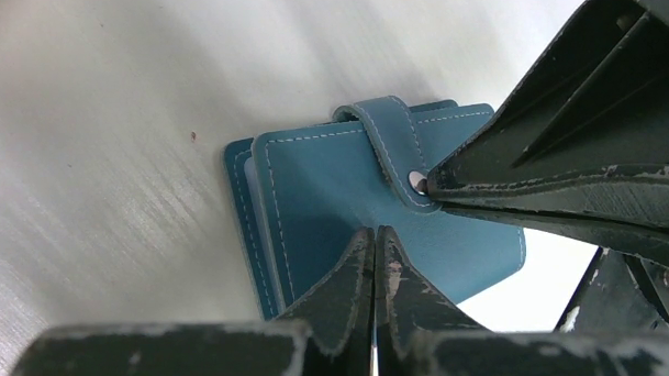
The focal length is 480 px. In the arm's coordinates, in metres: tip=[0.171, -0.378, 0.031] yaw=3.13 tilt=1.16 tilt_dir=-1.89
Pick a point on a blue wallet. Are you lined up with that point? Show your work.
Blue wallet: pixel (321, 177)
Where the gripper would land if it went straight down: (376, 237)
Gap right in the image: about -0.018 m
Gap up in the image: about 0.017 m
Image right, in the arm's axes = (cos(yaw), sin(yaw)) = (cos(3.13), sin(3.13)) = (-1.000, 0.012)
Image up, in the arm's axes = (-sin(yaw), cos(yaw)) = (-0.012, -1.000)
Move = gap right * image right + gap up * image up = -0.018 * (-1.000, 0.012) + 0.017 * (-0.012, -1.000) = (0.018, -0.017) m
Goal = tip + move = (0.171, -0.378) + (0.018, -0.017) = (0.189, -0.395) m
Distance to move = sqrt(0.018^2 + (-0.017)^2) = 0.025 m
Lined up (within 0.02 m)? 0.025 >= 0.02, so no
